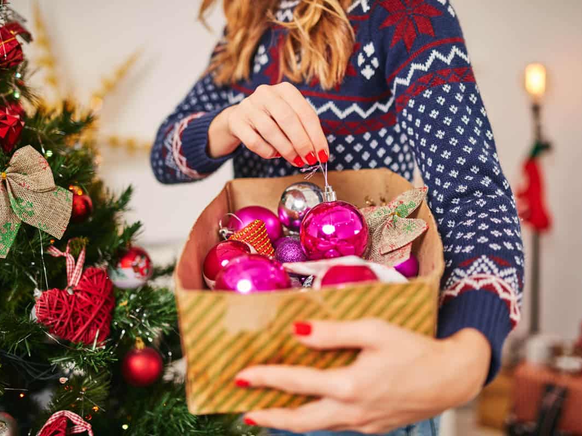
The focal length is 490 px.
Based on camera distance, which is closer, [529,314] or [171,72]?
[171,72]

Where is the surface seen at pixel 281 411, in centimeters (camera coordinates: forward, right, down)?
(34, -1, 14)

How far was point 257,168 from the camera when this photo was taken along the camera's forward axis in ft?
2.72

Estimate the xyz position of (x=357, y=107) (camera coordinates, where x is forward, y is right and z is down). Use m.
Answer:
(0.71, 0.10, -0.16)

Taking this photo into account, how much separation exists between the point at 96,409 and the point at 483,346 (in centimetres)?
45

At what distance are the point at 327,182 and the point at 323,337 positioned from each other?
300mm

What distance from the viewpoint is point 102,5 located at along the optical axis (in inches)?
62.3

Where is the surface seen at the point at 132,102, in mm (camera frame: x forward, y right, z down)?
(1675, -540, -392)

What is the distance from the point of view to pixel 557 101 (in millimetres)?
2062

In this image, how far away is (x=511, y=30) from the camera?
2.02 meters

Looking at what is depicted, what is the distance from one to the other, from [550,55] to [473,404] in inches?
60.6

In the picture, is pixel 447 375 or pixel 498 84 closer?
pixel 447 375

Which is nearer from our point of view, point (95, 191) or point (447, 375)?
point (447, 375)

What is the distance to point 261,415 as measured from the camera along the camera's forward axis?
1.15ft

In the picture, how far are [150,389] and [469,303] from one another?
18.8 inches

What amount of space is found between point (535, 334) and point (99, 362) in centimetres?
197

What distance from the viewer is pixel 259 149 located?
527mm

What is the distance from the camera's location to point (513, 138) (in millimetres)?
2117

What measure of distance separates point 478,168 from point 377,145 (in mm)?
239

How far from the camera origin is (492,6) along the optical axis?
201 cm

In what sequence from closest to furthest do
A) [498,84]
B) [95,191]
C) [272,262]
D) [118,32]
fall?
[272,262] → [95,191] → [118,32] → [498,84]

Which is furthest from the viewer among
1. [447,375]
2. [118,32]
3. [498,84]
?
[498,84]

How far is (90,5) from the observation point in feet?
5.16
